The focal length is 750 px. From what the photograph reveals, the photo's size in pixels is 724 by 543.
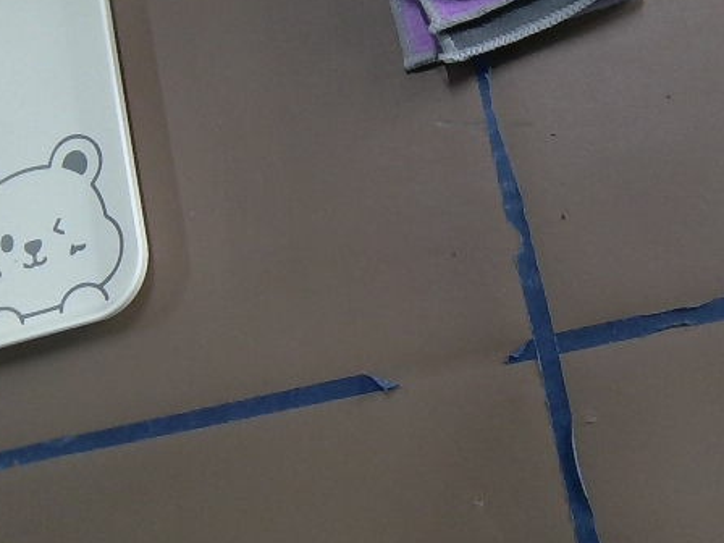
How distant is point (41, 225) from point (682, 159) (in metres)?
0.34

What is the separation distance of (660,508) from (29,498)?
32.6 centimetres

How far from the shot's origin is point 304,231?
0.39 m

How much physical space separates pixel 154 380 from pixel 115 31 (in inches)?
7.96

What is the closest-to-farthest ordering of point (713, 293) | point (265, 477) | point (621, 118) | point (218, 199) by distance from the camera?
point (713, 293)
point (621, 118)
point (265, 477)
point (218, 199)

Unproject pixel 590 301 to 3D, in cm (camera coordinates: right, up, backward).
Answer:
(10.6, -1.4, -34.0)

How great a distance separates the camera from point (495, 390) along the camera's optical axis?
348 millimetres

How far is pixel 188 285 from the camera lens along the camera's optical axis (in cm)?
40.6

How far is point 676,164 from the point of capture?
335 mm

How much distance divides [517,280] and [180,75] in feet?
0.72

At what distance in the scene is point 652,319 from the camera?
330 mm

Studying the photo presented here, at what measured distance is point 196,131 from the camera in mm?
416

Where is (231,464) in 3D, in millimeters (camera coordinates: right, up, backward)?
(-66, -98, -385)

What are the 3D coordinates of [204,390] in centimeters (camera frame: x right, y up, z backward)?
(-8.1, -6.2, -39.5)

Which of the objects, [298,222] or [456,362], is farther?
[298,222]

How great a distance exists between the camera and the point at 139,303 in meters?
0.41

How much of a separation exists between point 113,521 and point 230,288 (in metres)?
0.14

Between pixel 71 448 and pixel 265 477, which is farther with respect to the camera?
pixel 71 448

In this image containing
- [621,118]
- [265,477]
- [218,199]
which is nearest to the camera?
[621,118]

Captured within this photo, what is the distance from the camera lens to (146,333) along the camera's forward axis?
16.14 inches

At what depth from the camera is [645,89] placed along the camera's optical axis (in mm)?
344

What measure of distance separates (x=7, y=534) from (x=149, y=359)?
4.93 inches

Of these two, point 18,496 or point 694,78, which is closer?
point 694,78
